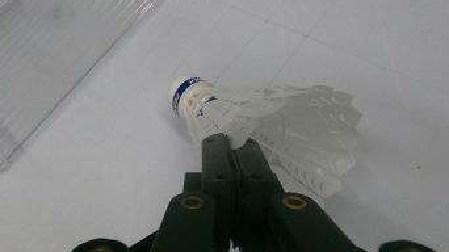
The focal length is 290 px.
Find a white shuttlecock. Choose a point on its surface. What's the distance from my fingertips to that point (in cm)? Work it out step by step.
Where the fingertips would meet: pixel (226, 167), depth ≈ 11.2 cm
White shuttlecock: pixel (268, 125), depth ≈ 12.6 cm
Forward = object depth - fingertip depth = 12.6 - 11.2 = 1.4 cm
Right of the fingertips ≈ 1.9 cm
Down from the fingertips ≈ -1.8 cm
Distance = √(forward² + right² + down²) = √(1.4² + 1.9² + (-1.8)²) = 3.0 cm
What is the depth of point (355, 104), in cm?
15.5
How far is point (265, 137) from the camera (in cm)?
12.7
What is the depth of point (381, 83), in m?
0.156
